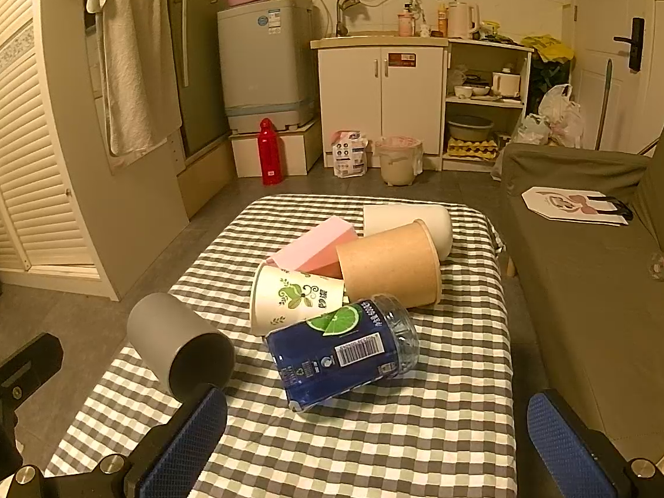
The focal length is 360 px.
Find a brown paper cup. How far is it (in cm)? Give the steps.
Position in the image: (396, 261)
Edges: (343, 281), (437, 259)
Span in the image = sqrt((437 - 343)**2 + (281 - 259)**2) = 97 px
Real span ~ 8.7 cm
Depth = focal length * real span / span in the image = 360 * 8.7 / 97 = 32.3 cm
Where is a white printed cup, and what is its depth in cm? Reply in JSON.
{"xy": [285, 298], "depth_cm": 30.7}
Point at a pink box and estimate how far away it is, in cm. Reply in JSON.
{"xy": [312, 253], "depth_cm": 37.7}
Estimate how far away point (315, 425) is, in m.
0.27
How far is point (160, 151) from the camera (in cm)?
131.1
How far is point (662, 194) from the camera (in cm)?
85.4
